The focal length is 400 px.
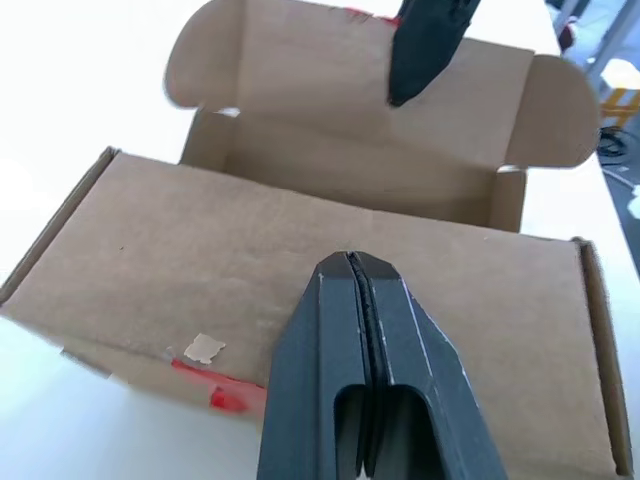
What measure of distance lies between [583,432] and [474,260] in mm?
45

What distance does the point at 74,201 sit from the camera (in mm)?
118

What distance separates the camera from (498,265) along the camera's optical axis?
0.107 m

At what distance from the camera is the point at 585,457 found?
0.263ft

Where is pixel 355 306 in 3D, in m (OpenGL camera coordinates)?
(0.006, -0.011, -0.066)

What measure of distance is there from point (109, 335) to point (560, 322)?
0.359 feet

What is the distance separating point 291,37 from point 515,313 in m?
0.121

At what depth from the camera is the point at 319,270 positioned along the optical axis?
0.257 feet

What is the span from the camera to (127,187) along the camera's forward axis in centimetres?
11.8

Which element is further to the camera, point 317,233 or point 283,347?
point 317,233

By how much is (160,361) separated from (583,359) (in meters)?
0.099

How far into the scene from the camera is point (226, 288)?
100 millimetres

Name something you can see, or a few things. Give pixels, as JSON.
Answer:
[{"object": "box", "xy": [330, 250]}]

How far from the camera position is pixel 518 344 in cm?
9.5

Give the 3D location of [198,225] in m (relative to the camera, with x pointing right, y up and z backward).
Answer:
(-0.034, 0.004, -0.109)

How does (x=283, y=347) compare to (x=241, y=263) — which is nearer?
(x=283, y=347)

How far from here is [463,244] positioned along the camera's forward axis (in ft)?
0.364

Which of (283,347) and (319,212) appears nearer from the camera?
(283,347)
